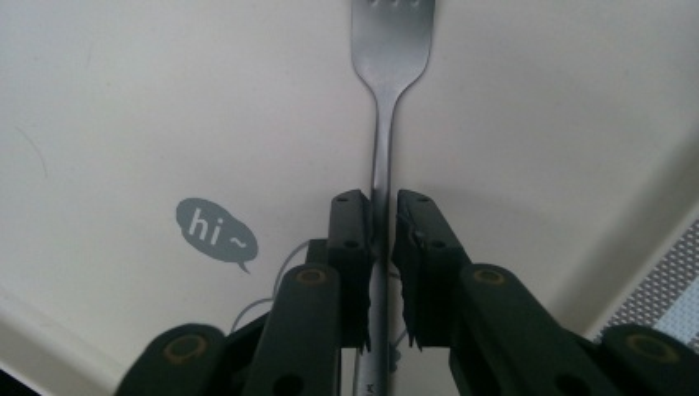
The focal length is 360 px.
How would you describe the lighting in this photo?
The lighting is dim and soft, giving the scene a dull, greyish look.

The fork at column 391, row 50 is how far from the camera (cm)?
Approx. 9.2 centimeters

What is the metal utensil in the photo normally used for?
Eating food

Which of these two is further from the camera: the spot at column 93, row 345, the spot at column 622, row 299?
The spot at column 93, row 345

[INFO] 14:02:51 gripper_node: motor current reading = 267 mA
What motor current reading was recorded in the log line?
267 mA

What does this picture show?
A dark robot gripper is positioned around the handle of a metal fork lying on a pale tray with a printed speech bubble.

